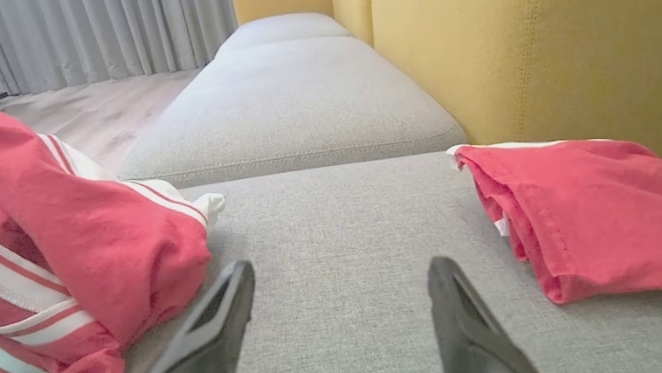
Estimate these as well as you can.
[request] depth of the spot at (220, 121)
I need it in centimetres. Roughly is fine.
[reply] Its depth is about 71 cm.
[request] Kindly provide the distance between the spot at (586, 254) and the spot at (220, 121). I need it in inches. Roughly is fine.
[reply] It's about 23 in.
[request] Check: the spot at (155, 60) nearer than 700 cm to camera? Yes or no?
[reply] Yes
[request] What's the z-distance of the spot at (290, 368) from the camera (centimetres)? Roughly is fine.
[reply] It's about 21 cm away.
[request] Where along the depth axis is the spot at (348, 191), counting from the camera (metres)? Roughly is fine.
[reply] It's about 0.39 m away.
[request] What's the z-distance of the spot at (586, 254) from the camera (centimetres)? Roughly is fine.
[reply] The spot at (586, 254) sits about 23 cm away.
